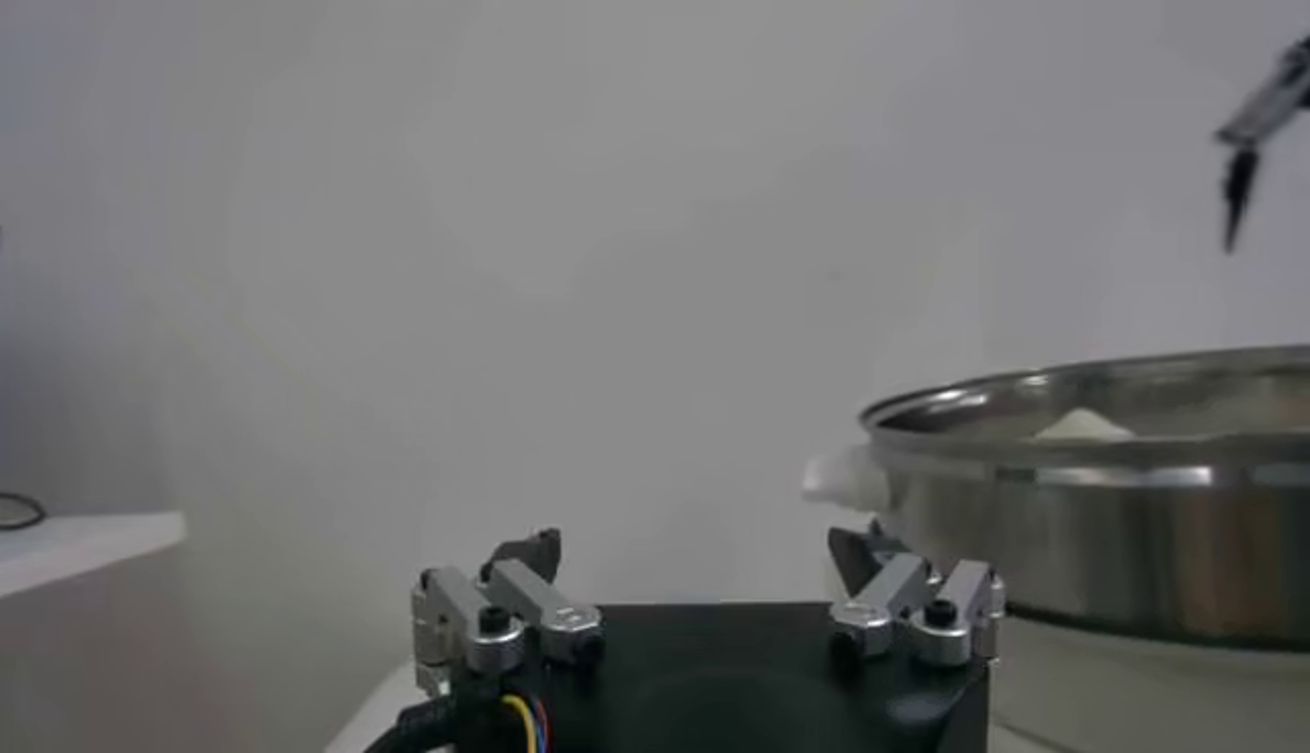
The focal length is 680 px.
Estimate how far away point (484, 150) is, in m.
0.644
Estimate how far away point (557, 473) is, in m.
0.671
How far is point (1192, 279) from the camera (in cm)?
65.8
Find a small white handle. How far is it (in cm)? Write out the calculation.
Pixel: (844, 481)
Endpoints: (803, 478), (885, 478)
Apparent span = 885 - 803 = 82 px
True span: about 4.3 cm
Distance = focal length * true span / apparent span = 680 * 4.3 / 82 = 35.7 cm
